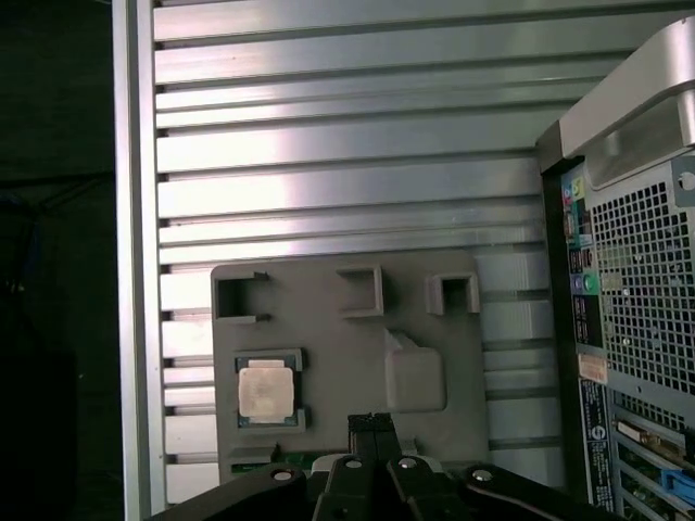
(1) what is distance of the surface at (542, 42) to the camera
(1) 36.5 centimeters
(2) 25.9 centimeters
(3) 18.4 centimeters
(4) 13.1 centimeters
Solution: 1
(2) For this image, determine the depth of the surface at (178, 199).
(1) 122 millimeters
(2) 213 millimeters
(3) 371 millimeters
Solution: 3
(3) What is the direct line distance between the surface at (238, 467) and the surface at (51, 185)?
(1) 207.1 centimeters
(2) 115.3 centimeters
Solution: 2
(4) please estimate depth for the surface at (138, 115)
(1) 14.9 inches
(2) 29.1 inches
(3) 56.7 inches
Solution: 1
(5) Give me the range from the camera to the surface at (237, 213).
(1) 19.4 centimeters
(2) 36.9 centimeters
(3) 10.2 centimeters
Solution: 2
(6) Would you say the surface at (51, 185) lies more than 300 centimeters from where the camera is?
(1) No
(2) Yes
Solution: 1
